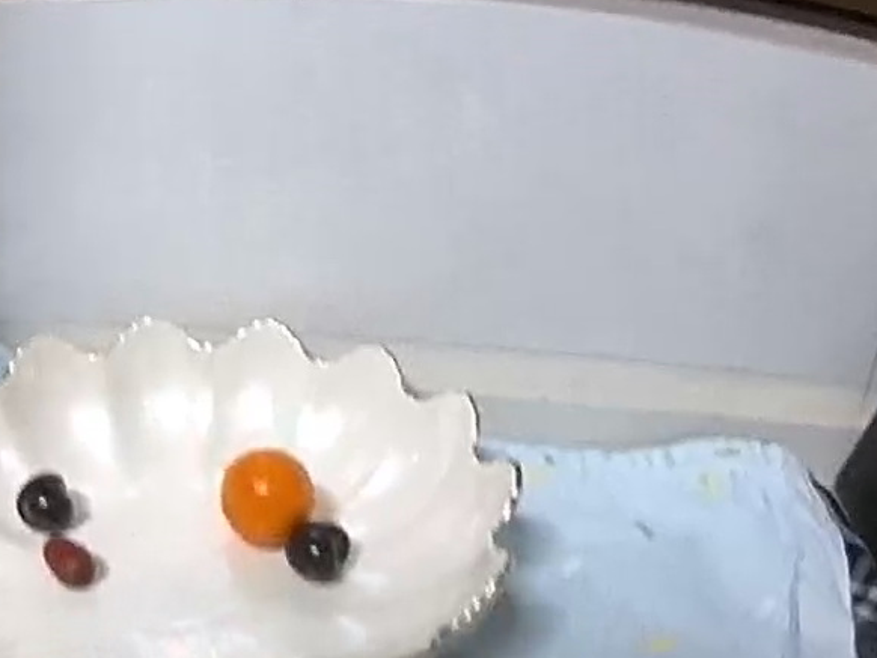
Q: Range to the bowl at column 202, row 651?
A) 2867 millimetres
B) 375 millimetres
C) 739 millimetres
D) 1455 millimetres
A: B) 375 millimetres
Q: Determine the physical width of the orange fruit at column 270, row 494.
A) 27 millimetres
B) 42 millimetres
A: B) 42 millimetres
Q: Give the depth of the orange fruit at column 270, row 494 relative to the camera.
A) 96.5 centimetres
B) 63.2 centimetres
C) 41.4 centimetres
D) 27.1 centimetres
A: C) 41.4 centimetres
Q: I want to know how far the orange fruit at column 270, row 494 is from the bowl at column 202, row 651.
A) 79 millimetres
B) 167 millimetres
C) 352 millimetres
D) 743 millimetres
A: A) 79 millimetres
